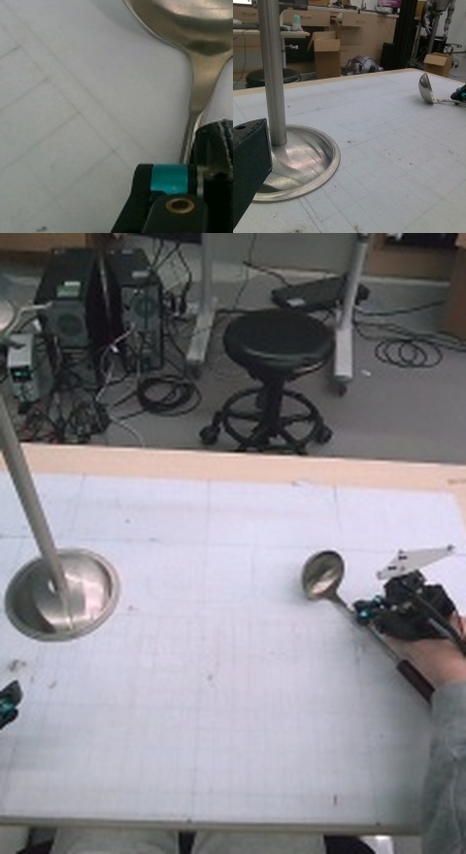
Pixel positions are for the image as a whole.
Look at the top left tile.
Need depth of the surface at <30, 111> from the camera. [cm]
12.7

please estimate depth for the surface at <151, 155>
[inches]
4.4

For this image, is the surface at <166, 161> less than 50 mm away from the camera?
No.

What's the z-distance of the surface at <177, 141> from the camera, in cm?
11.2

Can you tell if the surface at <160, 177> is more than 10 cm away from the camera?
No.

